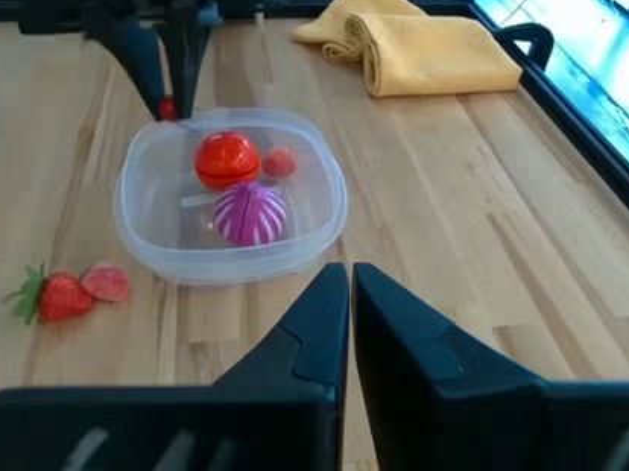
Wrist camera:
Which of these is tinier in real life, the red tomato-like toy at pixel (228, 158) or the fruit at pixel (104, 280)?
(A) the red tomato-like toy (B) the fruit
(B)
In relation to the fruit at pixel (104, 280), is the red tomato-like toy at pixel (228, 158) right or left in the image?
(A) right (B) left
(A)
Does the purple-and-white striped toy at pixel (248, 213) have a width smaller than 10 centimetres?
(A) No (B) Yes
(B)
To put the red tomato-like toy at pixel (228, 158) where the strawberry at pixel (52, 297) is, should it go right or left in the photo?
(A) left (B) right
(A)
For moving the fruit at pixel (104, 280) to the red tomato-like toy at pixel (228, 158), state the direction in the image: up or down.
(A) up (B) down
(A)
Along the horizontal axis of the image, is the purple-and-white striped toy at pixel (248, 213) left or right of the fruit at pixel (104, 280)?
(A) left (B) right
(B)
